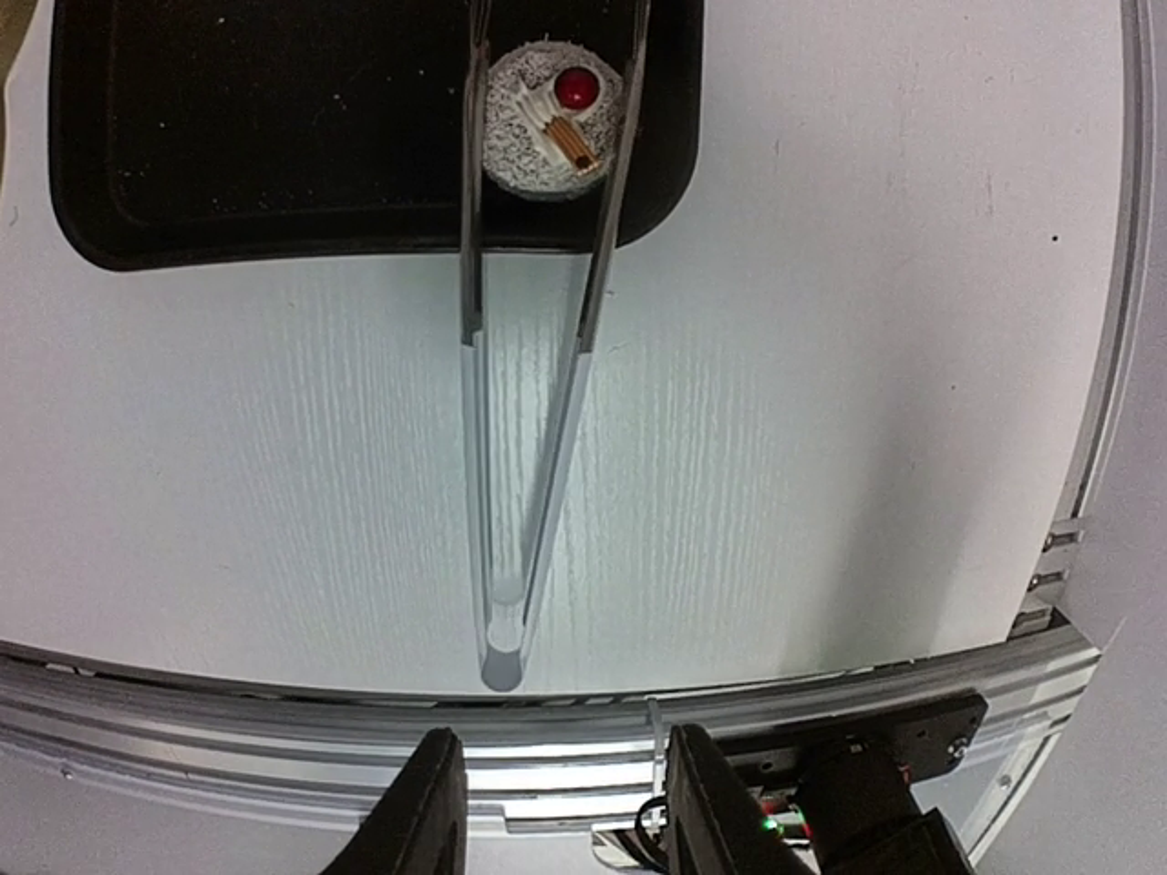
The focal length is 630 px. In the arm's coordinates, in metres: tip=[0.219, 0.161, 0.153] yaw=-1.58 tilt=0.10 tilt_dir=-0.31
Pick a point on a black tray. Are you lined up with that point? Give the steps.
Black tray: at (225, 128)
Going straight down, the gripper lands at: (552, 426)
Gap right in the picture ≈ -0.120 m
Gap up in the picture ≈ 0.125 m
Picture right, in the arm's axes = (cos(yaw), sin(yaw)) = (cos(-1.58), sin(-1.58)) = (-0.009, -1.000)
Picture up, in the arm's axes = (-sin(yaw), cos(yaw)) = (1.000, -0.009)
Move = gap right * picture right + gap up * picture up = -0.120 * (-0.009, -1.000) + 0.125 * (1.000, -0.009) = (0.126, 0.119) m
Goal = tip + move = (0.219, 0.161) + (0.126, 0.119) = (0.345, 0.280) m
Distance to move = sqrt(0.126^2 + 0.119^2) = 0.173 m
Lined up (within 0.02 m)? 0.173 >= 0.02, so no
